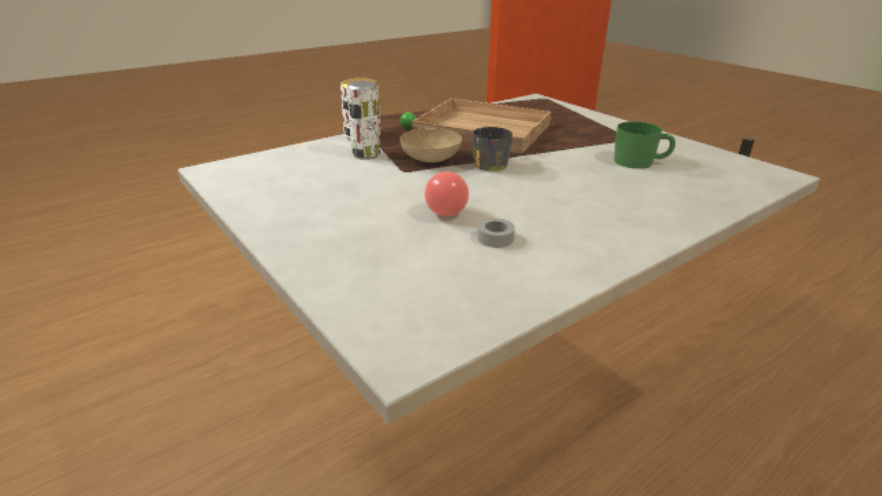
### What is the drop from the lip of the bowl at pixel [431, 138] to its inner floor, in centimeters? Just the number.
3.7

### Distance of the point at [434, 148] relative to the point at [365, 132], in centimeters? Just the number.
13.7

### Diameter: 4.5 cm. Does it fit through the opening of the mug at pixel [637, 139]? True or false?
True

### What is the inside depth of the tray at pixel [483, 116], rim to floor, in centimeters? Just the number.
2.8

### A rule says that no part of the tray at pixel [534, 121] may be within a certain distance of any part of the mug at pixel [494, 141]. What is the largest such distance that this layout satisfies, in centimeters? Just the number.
1.4

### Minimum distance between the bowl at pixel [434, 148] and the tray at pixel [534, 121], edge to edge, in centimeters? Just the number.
4.6

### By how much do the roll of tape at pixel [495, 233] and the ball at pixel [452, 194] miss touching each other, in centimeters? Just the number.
4.4

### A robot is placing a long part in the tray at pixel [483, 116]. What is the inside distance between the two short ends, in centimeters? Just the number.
23.2

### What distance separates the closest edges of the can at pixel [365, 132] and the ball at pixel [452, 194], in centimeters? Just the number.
23.0

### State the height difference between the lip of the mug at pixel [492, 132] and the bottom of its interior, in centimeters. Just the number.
5.4

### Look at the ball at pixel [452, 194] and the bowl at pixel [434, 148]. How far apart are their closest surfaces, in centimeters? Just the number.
13.7

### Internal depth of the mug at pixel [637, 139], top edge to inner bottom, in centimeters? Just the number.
6.3

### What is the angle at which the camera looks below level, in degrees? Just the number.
30

